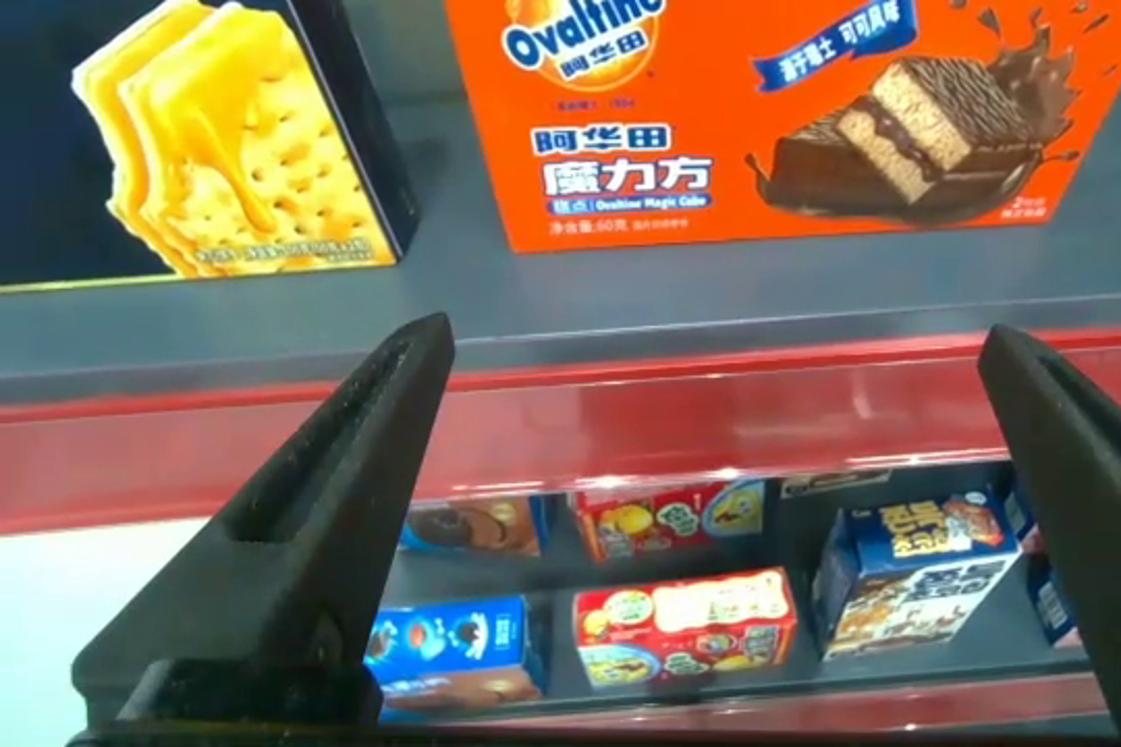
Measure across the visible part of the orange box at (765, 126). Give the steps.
Real size ≈ 20.8 cm
Opposite edges: (478, 126), (1101, 126)
Size in the image = 1101 - 478 = 623 px
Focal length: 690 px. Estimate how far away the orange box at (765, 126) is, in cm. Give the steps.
Distance = focal length × real size / size in the image = 690 × 20.8 / 623 = 23.0 cm
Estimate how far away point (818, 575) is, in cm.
49.4
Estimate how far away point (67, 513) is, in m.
0.20
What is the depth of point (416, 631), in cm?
46.0
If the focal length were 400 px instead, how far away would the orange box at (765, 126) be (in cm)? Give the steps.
Distance = focal length × real size / size in the image = 400 × 20.8 / 623 = 13.4 cm
